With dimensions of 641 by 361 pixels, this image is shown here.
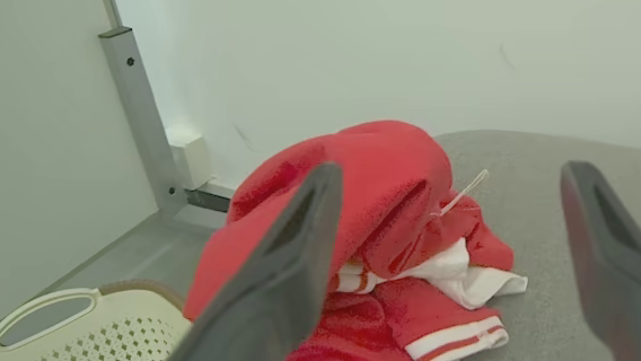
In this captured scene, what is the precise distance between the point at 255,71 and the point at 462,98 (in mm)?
334

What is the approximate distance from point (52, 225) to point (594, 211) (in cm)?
90.0

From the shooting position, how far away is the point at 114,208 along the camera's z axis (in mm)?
953

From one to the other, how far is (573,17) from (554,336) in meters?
0.394

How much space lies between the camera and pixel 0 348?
702 mm

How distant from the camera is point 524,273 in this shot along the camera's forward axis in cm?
30.8

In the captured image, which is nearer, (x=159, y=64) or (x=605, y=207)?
(x=605, y=207)

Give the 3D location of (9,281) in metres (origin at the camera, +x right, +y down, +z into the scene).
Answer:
(-0.417, 0.138, 0.849)

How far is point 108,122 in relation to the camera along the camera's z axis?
91.5 cm

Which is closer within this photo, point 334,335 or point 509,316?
point 334,335

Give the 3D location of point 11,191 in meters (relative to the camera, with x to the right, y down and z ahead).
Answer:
(-0.402, 0.013, 0.824)

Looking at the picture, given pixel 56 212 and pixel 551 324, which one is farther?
pixel 56 212

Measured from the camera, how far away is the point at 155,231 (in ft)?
3.333

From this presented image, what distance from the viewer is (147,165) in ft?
3.206

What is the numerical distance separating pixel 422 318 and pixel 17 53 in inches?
28.67

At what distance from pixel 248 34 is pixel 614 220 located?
0.783 meters

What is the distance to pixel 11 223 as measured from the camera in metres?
0.834

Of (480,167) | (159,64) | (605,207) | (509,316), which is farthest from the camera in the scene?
(159,64)

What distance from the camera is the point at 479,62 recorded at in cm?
61.7

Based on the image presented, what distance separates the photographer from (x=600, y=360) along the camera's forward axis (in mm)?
242

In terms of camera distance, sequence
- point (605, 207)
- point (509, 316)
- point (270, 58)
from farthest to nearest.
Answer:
1. point (270, 58)
2. point (509, 316)
3. point (605, 207)

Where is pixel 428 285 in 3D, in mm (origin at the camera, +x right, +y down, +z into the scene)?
(52, 51, 260)

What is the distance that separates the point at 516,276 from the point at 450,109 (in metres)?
0.413
